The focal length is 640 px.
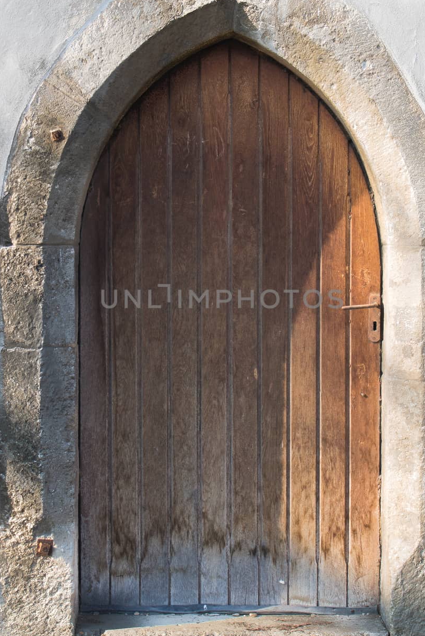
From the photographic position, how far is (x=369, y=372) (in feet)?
8.23

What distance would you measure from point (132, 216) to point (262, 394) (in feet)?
2.83

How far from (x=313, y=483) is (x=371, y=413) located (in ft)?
1.18

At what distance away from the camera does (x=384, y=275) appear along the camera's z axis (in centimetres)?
245

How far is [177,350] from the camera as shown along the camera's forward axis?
2515 mm

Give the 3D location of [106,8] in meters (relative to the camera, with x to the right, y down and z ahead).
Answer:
(-0.37, -1.09, 2.21)

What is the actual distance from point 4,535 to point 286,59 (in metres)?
2.02

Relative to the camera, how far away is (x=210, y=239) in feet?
8.15

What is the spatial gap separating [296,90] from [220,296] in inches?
33.7

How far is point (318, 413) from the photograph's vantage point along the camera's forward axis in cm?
253

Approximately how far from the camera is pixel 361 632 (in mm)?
2420

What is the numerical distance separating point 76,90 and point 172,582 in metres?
1.92

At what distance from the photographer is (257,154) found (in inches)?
97.1

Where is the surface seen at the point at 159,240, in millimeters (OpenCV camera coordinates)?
(-207, -302, 2486)

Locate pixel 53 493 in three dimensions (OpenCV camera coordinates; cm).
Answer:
(-58, 64, 237)

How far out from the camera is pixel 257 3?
2.22 meters

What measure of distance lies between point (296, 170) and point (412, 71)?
21.3 inches

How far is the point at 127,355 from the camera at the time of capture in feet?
8.26
